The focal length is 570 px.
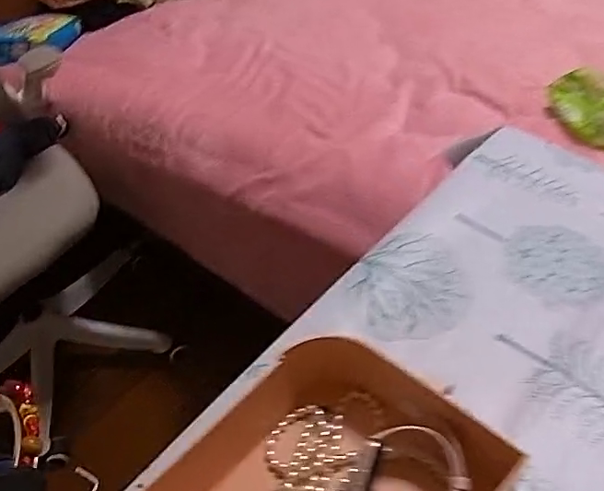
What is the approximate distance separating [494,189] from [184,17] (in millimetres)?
1058

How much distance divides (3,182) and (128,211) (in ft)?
0.831

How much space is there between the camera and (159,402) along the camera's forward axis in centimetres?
110.7

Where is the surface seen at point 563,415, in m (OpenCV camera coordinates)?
(0.153, 0.086, 0.289)

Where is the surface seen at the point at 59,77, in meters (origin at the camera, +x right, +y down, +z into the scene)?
(-0.505, -0.402, 1.136)

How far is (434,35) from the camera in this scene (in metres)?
0.998

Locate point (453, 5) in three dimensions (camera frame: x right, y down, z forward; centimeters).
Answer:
(33.4, -54.5, 113.2)

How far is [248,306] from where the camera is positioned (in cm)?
124.6

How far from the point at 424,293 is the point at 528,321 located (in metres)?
0.071

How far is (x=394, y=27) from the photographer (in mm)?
1046

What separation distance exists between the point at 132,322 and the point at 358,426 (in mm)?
1071

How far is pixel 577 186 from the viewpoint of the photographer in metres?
0.438

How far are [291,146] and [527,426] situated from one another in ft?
1.843

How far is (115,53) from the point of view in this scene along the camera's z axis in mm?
1175

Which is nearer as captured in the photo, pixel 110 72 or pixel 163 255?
pixel 110 72

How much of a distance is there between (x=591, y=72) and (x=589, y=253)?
46.1cm

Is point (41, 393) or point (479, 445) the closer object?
point (479, 445)

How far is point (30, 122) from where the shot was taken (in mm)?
1014

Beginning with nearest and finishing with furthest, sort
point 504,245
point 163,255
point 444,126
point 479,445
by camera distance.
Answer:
point 479,445
point 504,245
point 444,126
point 163,255

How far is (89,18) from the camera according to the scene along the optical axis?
1390 mm

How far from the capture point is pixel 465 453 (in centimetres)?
25.4

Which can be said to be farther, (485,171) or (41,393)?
(41,393)

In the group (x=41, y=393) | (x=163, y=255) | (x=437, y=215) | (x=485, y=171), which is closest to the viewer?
(x=437, y=215)
